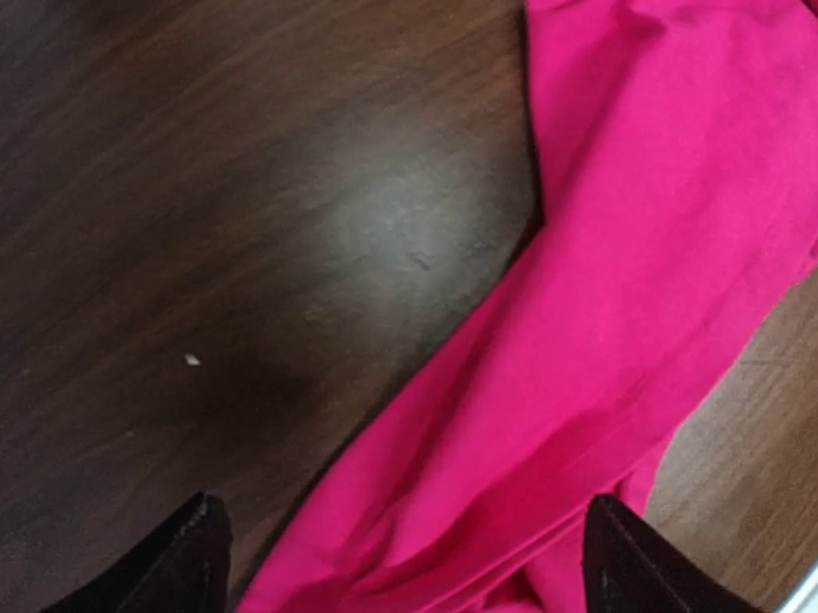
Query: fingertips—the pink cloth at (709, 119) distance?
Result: 182 millimeters.
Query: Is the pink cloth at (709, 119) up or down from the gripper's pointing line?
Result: Up.
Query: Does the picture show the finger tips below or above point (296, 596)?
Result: Above.
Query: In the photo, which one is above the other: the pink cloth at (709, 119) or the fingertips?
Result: The pink cloth at (709, 119).
